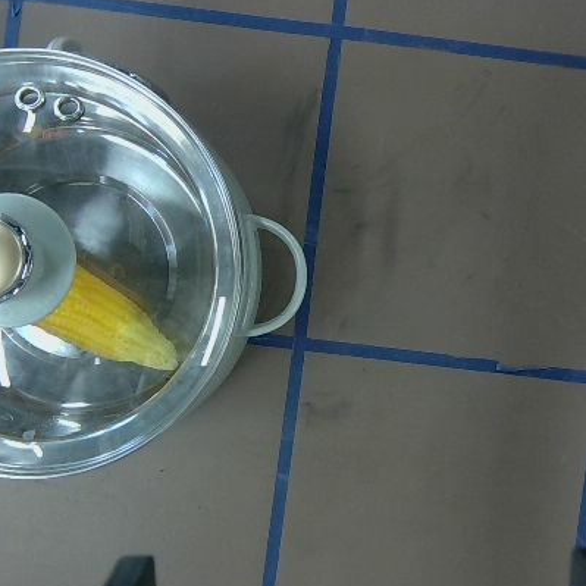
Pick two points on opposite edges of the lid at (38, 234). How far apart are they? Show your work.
True size ≈ 24.0 cm
Opposite edges: (38, 50), (38, 476)
Size in the image = 476 − 50 = 426 px
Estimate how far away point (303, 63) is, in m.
0.52
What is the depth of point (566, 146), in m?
0.52
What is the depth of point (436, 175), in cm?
52.0
